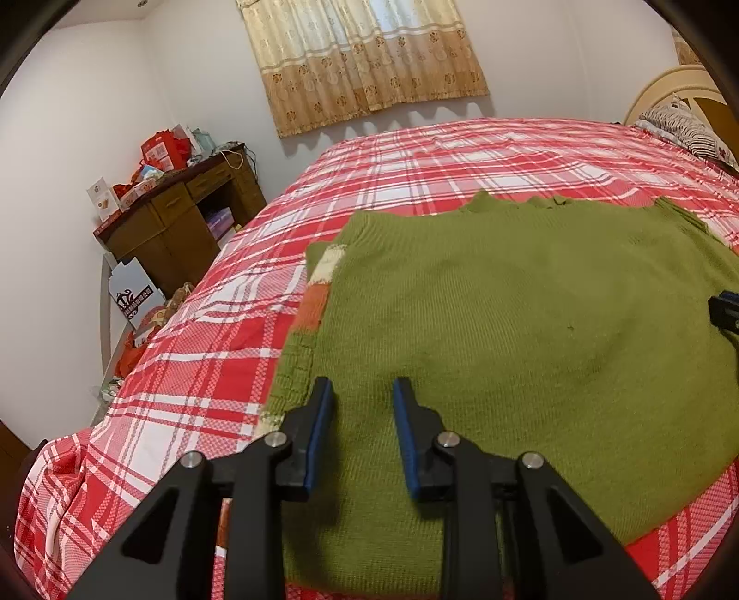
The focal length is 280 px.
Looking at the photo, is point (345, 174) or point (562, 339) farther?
point (345, 174)

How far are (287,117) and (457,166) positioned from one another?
178.8 centimetres

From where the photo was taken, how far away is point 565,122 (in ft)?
2.359

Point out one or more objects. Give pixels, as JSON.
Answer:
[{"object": "plaid bed", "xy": [416, 156]}]

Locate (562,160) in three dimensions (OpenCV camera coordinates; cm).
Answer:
(33.7, -25.6, 32.8)

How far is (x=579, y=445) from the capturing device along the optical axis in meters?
0.074

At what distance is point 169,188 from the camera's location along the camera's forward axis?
3.590 ft

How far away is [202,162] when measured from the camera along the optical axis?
1.332 m

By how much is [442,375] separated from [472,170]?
376 millimetres

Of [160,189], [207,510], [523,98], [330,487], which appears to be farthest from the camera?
[523,98]

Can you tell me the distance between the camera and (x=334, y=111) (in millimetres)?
1552

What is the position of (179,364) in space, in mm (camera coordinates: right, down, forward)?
(-142, 39, 187)

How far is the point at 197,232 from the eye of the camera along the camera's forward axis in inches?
51.31

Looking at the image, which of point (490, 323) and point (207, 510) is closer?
point (207, 510)

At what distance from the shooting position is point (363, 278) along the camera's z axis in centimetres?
17.1

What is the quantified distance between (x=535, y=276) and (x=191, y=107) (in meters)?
2.591

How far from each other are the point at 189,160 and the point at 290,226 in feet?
6.264

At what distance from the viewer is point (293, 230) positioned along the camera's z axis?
1.067ft
